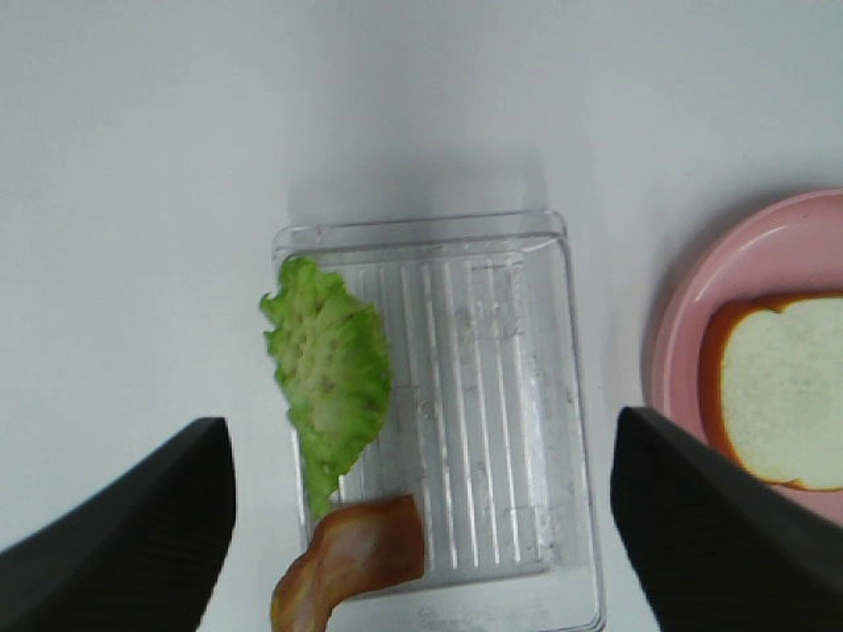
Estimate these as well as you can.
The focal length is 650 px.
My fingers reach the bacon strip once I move 24 millimetres to the left, 165 millimetres down and 158 millimetres forward.
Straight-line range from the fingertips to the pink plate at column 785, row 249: 311 millimetres.
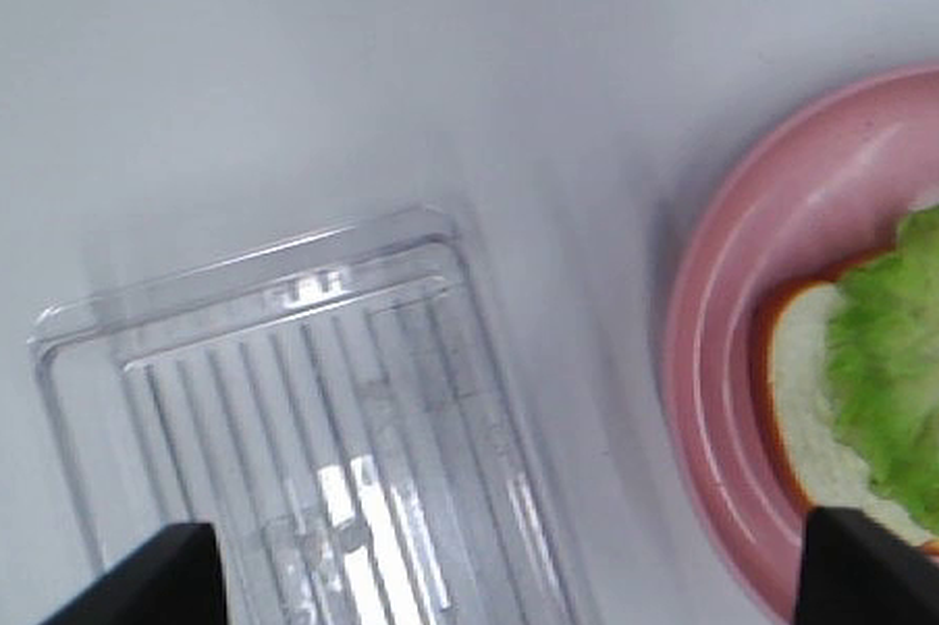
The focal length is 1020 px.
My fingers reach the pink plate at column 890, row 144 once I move 136 millimetres to the right, 3 millimetres up and 249 millimetres forward.
